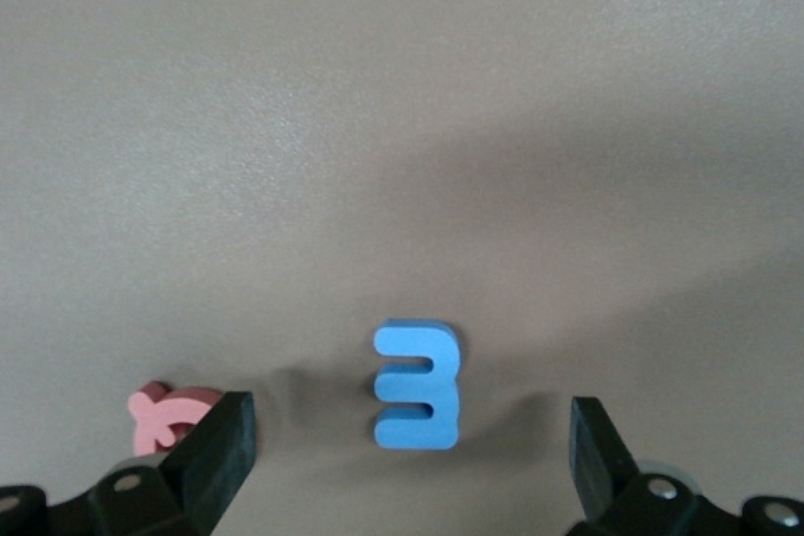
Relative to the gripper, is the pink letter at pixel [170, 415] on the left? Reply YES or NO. YES
